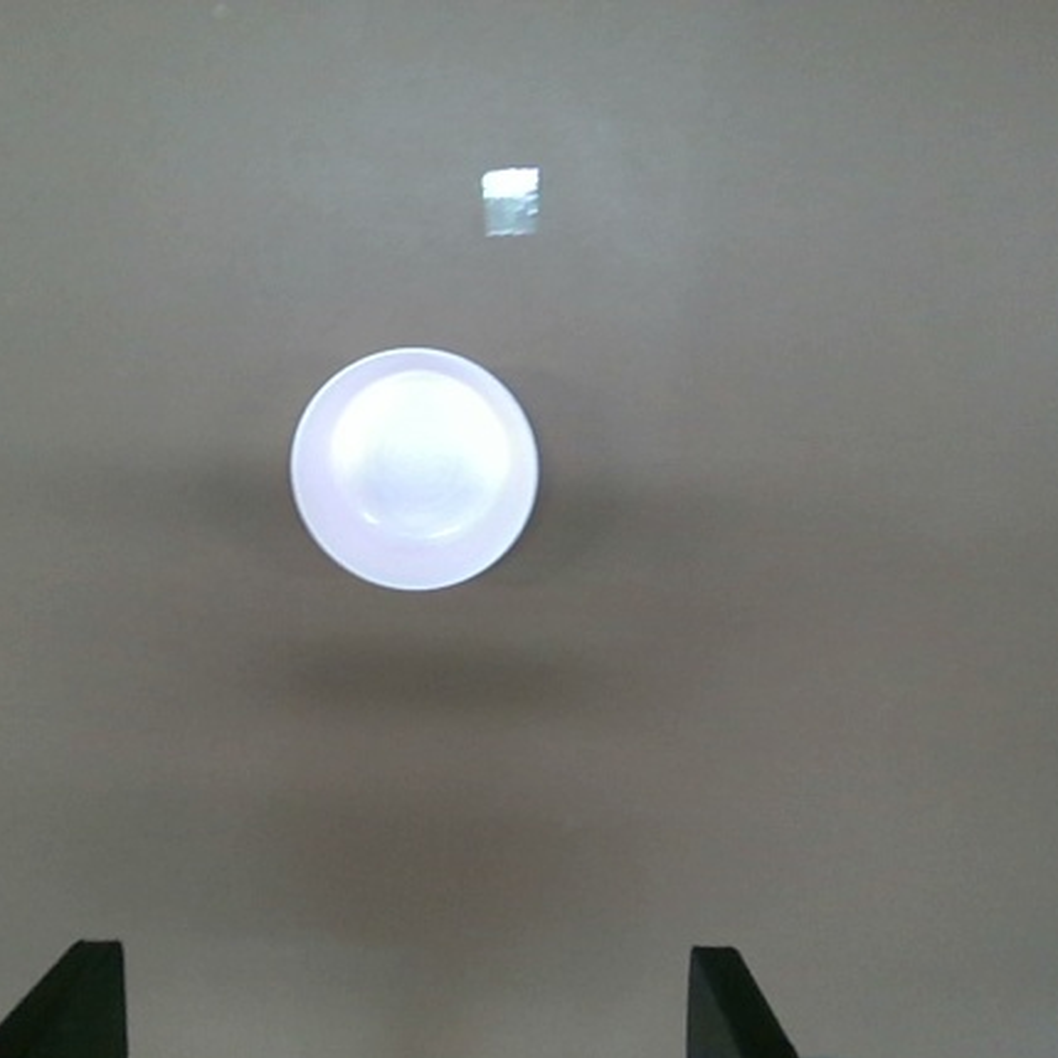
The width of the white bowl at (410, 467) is 13 cm.
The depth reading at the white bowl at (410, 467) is 51 cm.
